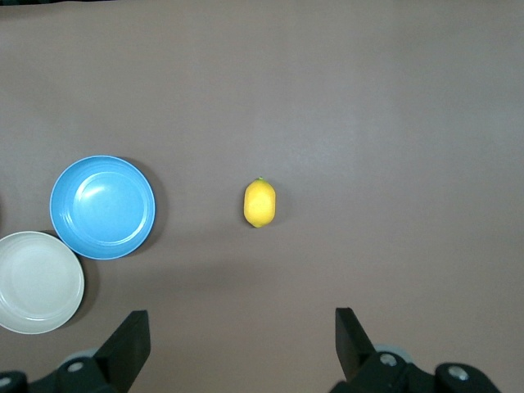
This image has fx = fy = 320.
i wonder if the blue plate is wider than 10cm
Reply YES or NO.
YES
For my lab report, what is the width of the lemon? Round it.
about 6cm
Okay, and how long is the lemon? Round it.
about 9cm
